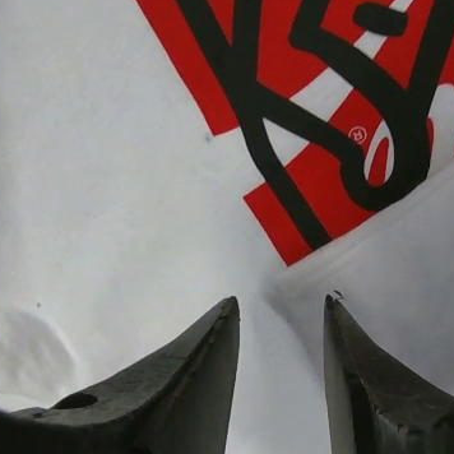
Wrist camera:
fingertip-to-cloth at [78, 205] distance (mm): 76
left or right from the gripper to the t-shirt at [131, 130]: left
forward distance from the fingertips along the tool axis to the t-shirt at [131, 130] (mm): 43
